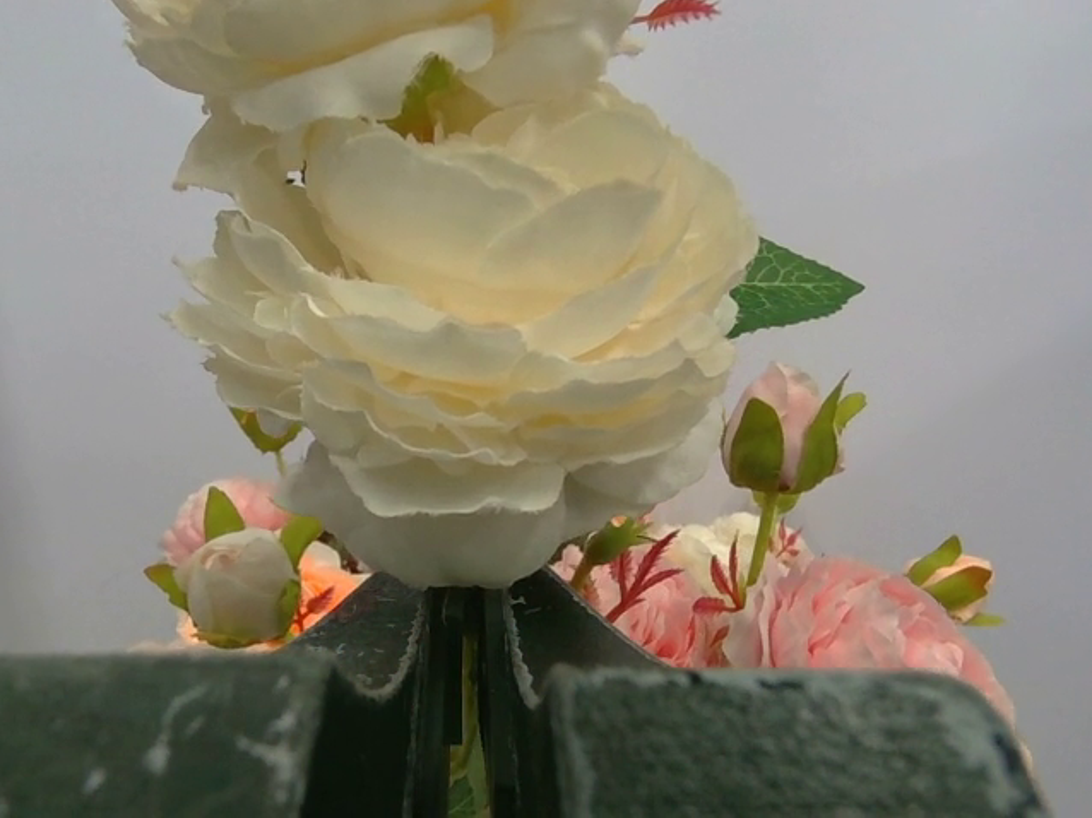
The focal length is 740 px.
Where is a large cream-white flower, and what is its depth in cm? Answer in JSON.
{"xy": [469, 308], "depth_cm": 8.1}
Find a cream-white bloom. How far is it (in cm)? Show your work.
Location: (233, 577)
Edge pixels: (189, 610), (293, 570)
Span in pixels = sqrt((293 - 189)**2 + (610 - 570)**2) = 111 px
True span ~ 2.3 cm
Depth = focal length * true span / span in pixels = 740 * 2.3 / 111 = 15.3 cm
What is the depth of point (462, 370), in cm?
7.7
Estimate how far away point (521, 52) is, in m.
0.081
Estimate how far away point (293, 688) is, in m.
0.033
